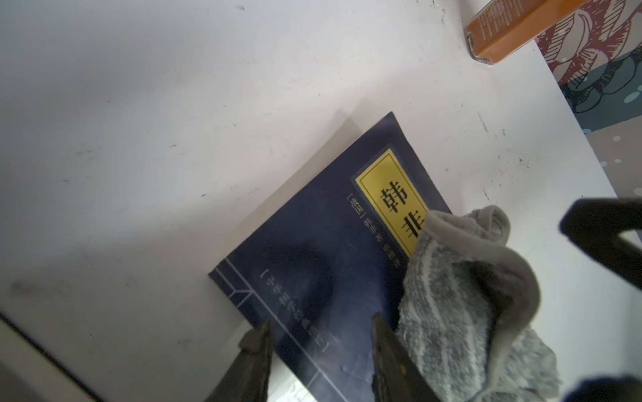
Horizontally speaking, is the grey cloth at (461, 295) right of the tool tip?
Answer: Yes
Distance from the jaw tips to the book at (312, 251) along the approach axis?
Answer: It's 31 mm.
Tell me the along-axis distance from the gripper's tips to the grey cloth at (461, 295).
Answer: 9 mm ahead.
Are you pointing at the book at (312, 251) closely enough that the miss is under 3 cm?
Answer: Yes
